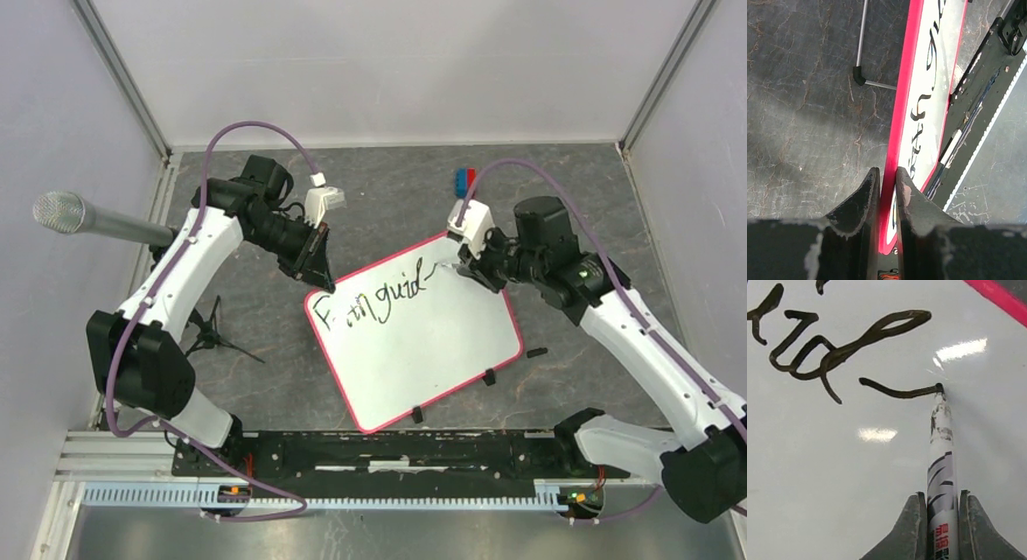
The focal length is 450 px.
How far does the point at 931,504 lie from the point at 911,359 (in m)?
0.071

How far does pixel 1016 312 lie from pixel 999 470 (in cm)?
6.4

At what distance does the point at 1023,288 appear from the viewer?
1.245 ft

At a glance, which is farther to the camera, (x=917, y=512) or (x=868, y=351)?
(x=868, y=351)

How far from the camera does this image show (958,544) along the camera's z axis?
98 millimetres

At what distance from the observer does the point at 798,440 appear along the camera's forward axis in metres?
0.213

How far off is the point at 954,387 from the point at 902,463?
0.043 metres

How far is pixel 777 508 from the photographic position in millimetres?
236

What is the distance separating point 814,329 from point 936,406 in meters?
0.060

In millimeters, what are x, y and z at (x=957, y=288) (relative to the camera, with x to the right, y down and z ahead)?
(26, -48, 164)

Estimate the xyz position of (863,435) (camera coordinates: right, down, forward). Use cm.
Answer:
(-0.9, 0.7, 19.8)

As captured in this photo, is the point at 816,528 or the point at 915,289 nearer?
the point at 915,289

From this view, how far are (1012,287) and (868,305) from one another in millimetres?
242

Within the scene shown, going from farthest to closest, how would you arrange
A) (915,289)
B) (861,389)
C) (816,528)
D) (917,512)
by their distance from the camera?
(816,528) → (861,389) → (915,289) → (917,512)

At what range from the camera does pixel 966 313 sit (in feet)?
0.543

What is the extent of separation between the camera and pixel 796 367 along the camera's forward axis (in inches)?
7.83

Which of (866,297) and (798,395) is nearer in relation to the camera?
(866,297)

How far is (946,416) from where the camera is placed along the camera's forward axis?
0.542 feet

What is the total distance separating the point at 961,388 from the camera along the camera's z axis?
175 millimetres

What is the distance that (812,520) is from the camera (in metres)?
0.230

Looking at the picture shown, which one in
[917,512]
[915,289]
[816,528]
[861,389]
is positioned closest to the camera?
[917,512]

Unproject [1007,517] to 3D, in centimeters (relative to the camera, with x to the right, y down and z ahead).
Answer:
(5.3, 4.3, 18.7)

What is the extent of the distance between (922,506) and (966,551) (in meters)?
0.037
